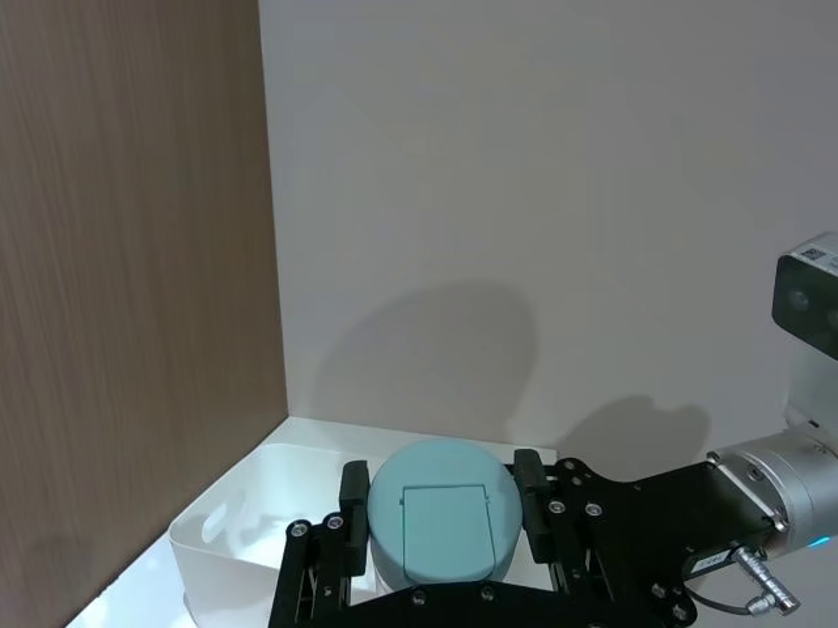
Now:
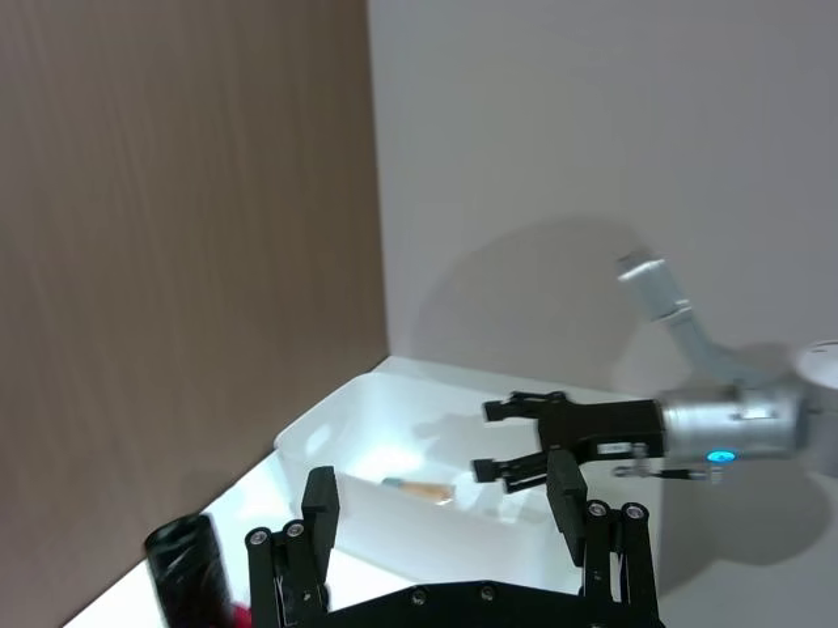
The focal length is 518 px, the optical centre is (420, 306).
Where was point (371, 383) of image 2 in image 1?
[269, 456]
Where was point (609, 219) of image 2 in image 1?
[497, 280]
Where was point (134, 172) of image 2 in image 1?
[1, 248]
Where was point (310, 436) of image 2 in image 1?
[207, 518]
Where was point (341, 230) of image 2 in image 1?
[235, 294]
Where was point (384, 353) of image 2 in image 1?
[283, 414]
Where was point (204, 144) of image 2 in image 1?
[86, 215]
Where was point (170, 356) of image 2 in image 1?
[42, 446]
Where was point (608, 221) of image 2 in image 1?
[496, 283]
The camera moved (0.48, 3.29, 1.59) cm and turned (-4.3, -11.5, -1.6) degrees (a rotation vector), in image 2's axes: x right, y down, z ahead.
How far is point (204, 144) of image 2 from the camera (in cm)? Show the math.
Match in image 1: (86, 215)
Lens distortion: small
Without the rotation = (86, 215) rotated by (4.3, 11.5, 1.6) degrees = (217, 178)
Parallax in y = 178 − 144 = 34 px
Pixels from centre = 178 − 306 = -128 px
Depth = (focal length × move down − pixels from centre × move ahead) / parallax = (518 × 3.29 − (-128) × 1.59) / 34 = (1704.22 − (-203.52)) / 34 = 1907.74 / 34 = 56.1 cm
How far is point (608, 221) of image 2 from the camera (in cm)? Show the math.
Match in image 1: (496, 283)
Lens distortion: small
Without the rotation = (496, 283) rotated by (4.3, 11.5, 1.6) degrees = (609, 245)
Parallax in y = 245 − 221 = 24 px
Pixels from centre = 245 − 306 = -61 px
Depth = (focal length × move down − pixels from centre × move ahead) / parallax = (518 × 3.29 − (-61) × 1.59) / 24 = (1704.22 − (-96.99)) / 24 = 1801.21 / 24 = 75.1 cm
